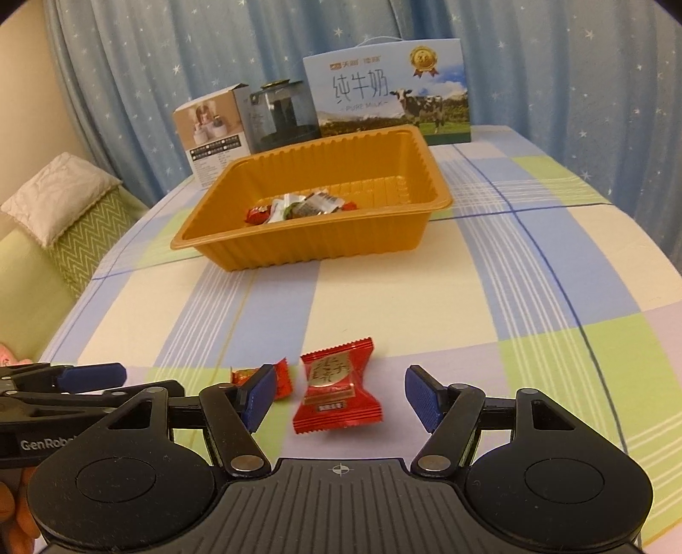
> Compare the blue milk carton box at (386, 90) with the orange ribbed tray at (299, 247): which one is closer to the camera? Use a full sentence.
Looking at the blue milk carton box at (386, 90) and the orange ribbed tray at (299, 247), the camera sits closer to the orange ribbed tray.
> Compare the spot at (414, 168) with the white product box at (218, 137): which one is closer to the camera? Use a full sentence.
Looking at the spot at (414, 168) and the white product box at (218, 137), the camera sits closer to the spot at (414, 168).
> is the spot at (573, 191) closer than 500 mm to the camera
Yes.
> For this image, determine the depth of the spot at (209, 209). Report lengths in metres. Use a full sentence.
The distance between the lens and the spot at (209, 209) is 0.352 m.
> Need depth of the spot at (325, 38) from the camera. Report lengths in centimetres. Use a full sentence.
In camera coordinates, the spot at (325, 38) has a depth of 65.2 cm.
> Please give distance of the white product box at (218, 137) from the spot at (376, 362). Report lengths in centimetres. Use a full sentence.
From the white product box at (218, 137) to the spot at (376, 362) it is 53.3 cm.
